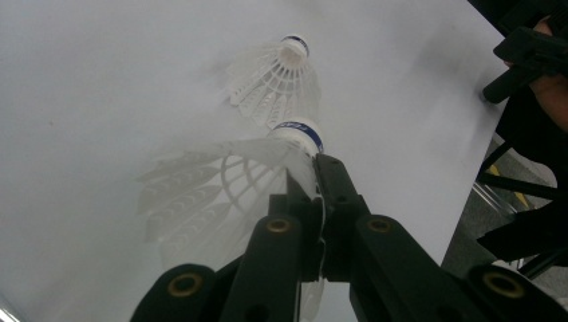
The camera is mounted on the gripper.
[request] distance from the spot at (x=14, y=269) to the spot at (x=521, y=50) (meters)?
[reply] Around 0.333 m.
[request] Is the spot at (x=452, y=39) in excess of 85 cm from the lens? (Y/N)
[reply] N.
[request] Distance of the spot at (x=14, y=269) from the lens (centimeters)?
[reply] Around 13.5 cm.
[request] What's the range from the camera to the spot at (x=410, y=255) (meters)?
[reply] Around 0.061 m.
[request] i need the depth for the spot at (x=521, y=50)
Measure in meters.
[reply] Around 0.208 m.
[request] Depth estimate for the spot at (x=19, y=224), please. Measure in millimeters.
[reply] Around 142 mm.
